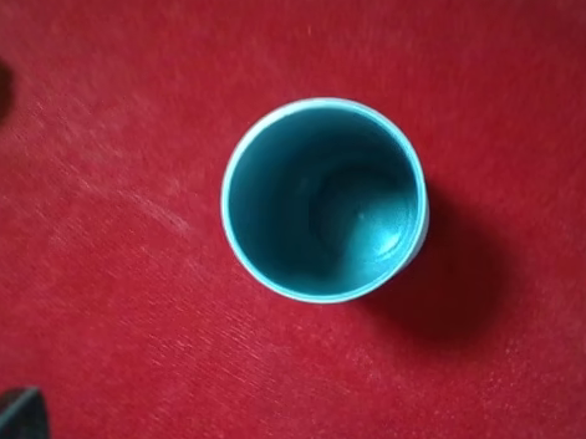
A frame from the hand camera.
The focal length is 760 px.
Work out how far pixel <322, 56> is from the camera's viewpoint. Use millimetres. 372
What's the depth to the cup at <324, 199>? Use millimetres. 367
Give me the direct distance from pixel <322, 56> to the cup at <324, 199>. Use millimetres. 70
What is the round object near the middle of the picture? A teal cup
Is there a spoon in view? No, there is no spoon in view.
Pixel <390, 177> is how far from the camera? Use millimetres. 360
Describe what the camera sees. The camera looks down on a teal cup with a pale rim, standing upright on a red surface. The cup casts a shadow toward the lower right. Dark, blurry shapes show at the left edge and in the bottom left corner.
